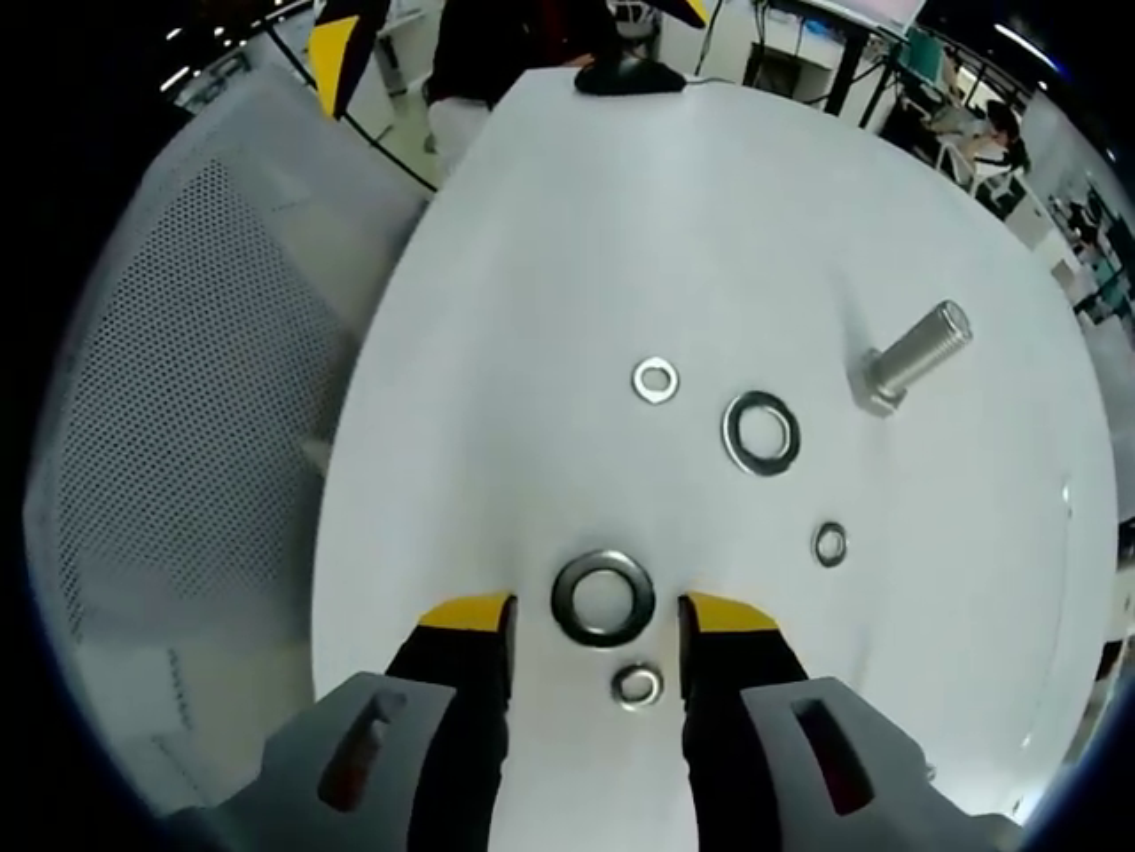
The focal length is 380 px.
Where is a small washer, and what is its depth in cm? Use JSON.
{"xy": [657, 398], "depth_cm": 14.0}
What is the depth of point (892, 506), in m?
0.12
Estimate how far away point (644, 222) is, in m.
0.17
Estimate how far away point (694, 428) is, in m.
0.14
